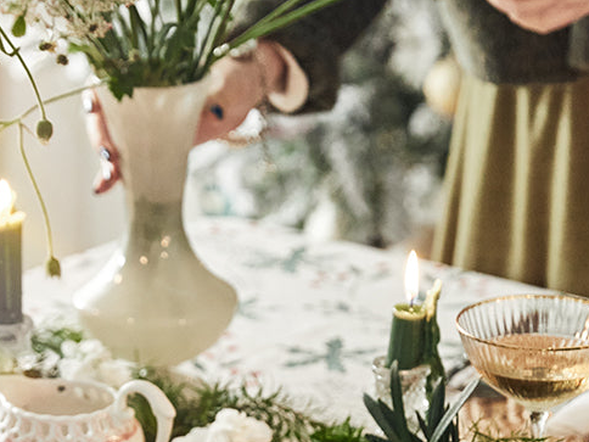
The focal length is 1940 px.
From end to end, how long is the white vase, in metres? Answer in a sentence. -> The span of the white vase along its longest direction is 0.19m.
